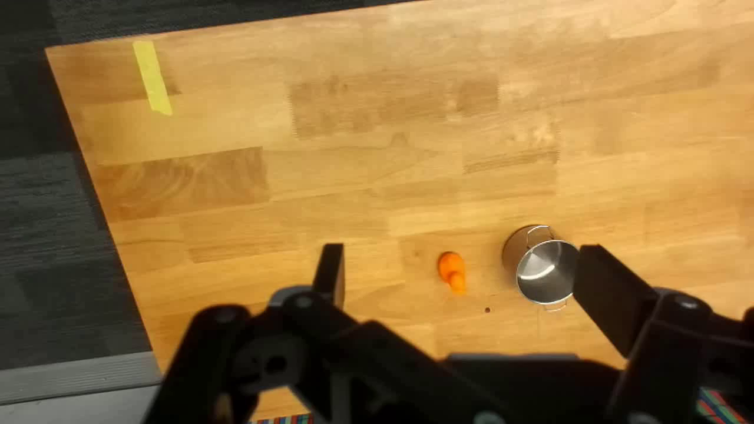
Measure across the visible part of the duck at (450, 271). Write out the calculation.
Physical size ≈ 5.8 cm
Opposite edges: (449, 251), (453, 292)
Size in pixels = sqrt((453 - 449)^2 + (292 - 251)^2) = 41 px
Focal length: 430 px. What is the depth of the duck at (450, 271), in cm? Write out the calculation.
Distance from the camera = focal length * physical size / size in pixels = 430 * 5.8 / 41 = 60.8 cm
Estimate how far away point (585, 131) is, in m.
0.579
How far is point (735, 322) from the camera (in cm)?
11.4
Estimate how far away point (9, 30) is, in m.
1.265
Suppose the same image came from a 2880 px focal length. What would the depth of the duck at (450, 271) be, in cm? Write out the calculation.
Distance from the camera = focal length * physical size / size in pixels = 2880 * 5.8 / 41 = 407.4 cm
